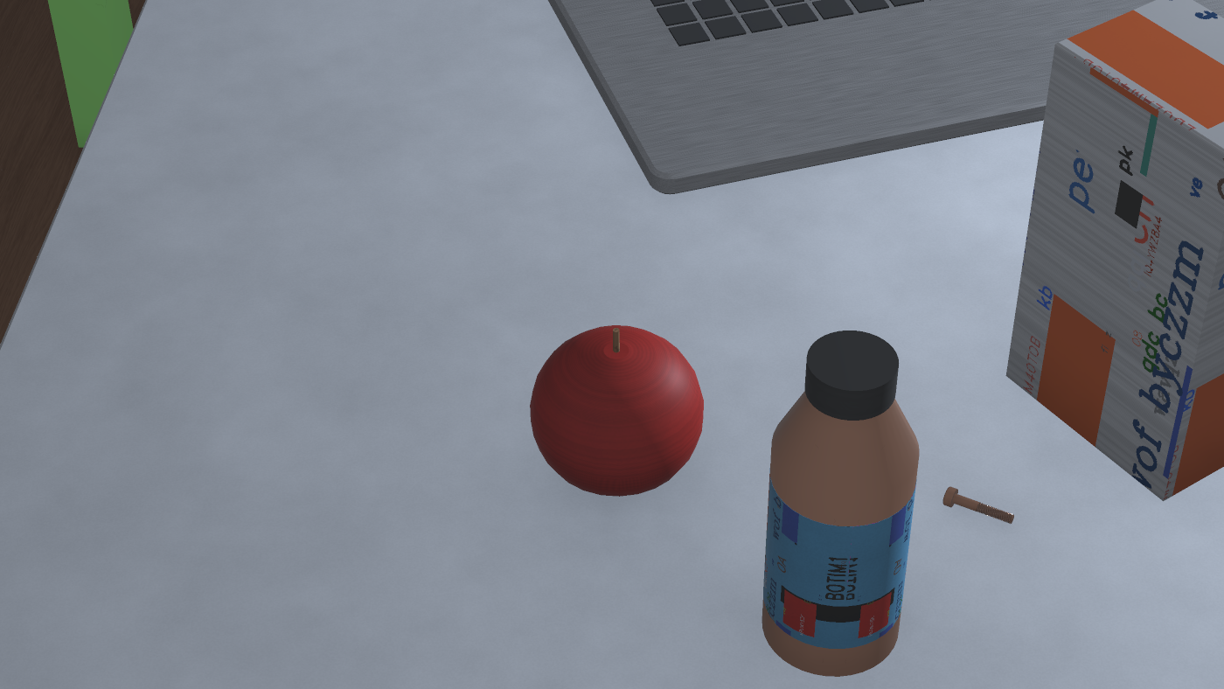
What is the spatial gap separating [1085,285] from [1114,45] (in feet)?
0.313

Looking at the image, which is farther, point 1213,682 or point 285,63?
point 285,63

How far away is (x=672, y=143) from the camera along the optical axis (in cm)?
99.7

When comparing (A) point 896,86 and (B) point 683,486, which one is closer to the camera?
(B) point 683,486

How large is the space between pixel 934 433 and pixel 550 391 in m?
0.162

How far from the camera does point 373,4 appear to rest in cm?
111.2

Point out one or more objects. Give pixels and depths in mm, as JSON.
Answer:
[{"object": "bolt", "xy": [975, 505], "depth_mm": 828}]

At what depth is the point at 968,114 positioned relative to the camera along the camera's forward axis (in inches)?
39.86

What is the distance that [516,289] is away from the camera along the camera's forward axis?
937mm

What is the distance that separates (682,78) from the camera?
3.403 feet

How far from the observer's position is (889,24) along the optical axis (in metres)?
1.071

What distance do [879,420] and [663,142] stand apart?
0.319 metres

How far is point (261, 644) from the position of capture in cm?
78.5

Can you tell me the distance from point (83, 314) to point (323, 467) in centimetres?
14.7

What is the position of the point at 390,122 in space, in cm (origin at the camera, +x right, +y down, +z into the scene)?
(-10.6, -10.6, 103.2)

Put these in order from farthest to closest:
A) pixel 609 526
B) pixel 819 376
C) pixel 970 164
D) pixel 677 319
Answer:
pixel 970 164, pixel 677 319, pixel 609 526, pixel 819 376

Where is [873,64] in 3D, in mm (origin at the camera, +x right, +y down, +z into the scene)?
(126, -135, 1045)

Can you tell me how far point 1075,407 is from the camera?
2.818ft
